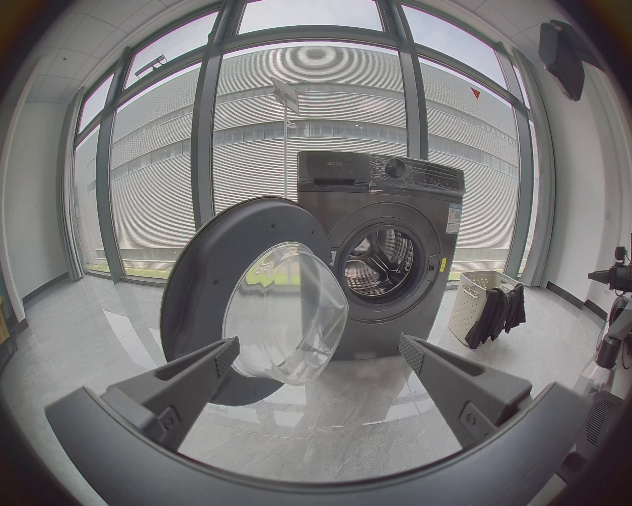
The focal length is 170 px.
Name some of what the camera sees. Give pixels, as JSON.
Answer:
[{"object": "broad curved grey bar", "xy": [316, 487]}, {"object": "round recessed screw", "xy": [469, 418]}]

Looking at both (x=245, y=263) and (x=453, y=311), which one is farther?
(x=453, y=311)

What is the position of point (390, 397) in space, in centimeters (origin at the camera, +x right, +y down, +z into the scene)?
(28.9, 55.9, 50.4)

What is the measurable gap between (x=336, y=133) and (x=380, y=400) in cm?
143.9

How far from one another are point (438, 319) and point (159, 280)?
92.51 inches

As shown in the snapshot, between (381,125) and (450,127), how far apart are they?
1.953 feet

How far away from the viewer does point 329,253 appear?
479 mm

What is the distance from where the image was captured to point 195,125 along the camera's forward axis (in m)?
0.81

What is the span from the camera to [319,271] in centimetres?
36.1

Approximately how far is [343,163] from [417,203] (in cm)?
26.4

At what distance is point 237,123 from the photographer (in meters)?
0.96

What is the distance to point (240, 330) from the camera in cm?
24.1

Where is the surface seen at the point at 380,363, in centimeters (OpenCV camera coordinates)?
(29.9, 50.8, 67.1)

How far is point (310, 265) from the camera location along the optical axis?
350mm

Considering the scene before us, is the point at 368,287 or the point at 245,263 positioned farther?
the point at 368,287

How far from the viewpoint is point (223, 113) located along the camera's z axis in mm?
931

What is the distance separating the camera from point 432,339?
30.20 inches

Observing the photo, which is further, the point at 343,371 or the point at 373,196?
the point at 343,371
